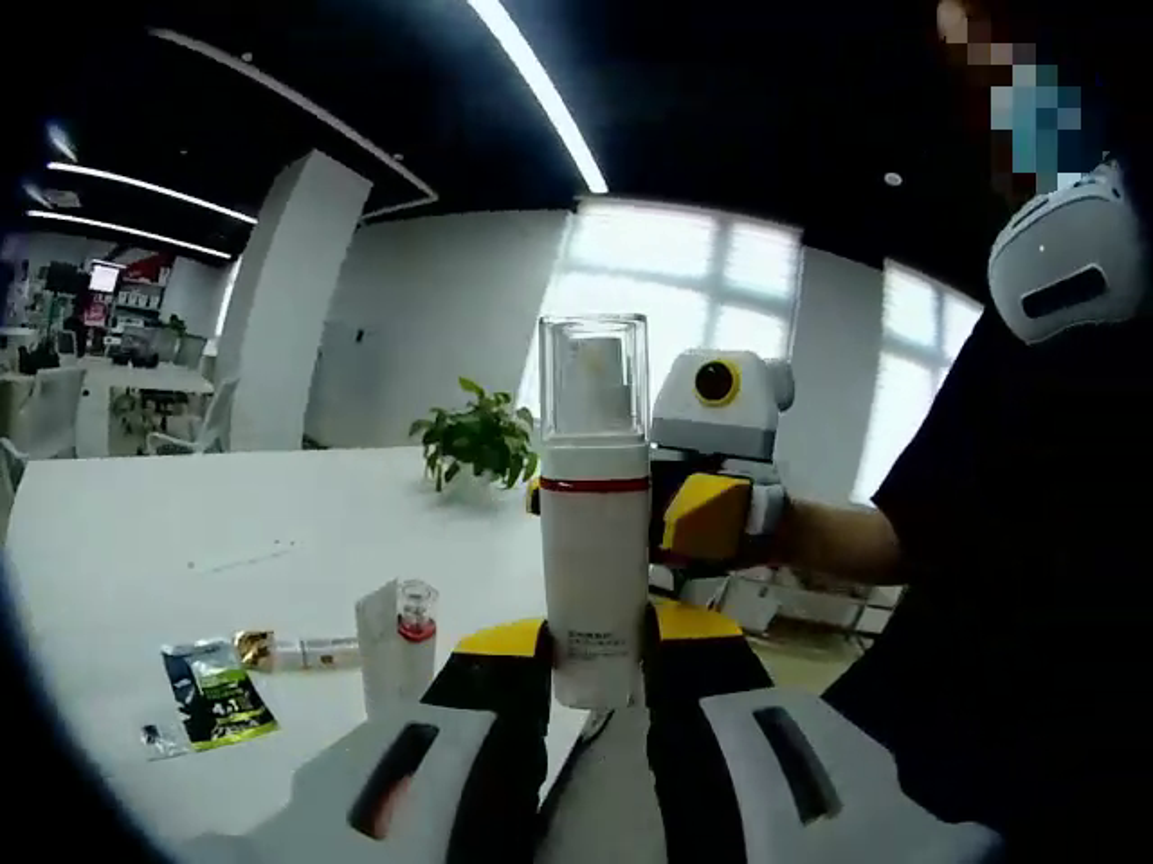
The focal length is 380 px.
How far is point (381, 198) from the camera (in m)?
3.063
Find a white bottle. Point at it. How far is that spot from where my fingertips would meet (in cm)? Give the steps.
Where the fingertips would meet: at (576, 578), depth: about 12.4 cm
White bottle: at (595, 368), depth: about 9.5 cm
Ahead = object depth - fingertip depth = 9.5 - 12.4 = -2.9 cm
Right of the fingertips: about 0.5 cm
Down from the fingertips: about -6.6 cm
Distance = sqrt(ahead^2 + right^2 + down^2) = sqrt((-2.9)^2 + 0.5^2 + (-6.6)^2) = 7.2 cm
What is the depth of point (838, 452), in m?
2.099
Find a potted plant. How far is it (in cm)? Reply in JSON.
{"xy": [481, 440], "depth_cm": 105.0}
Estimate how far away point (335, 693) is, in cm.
28.6
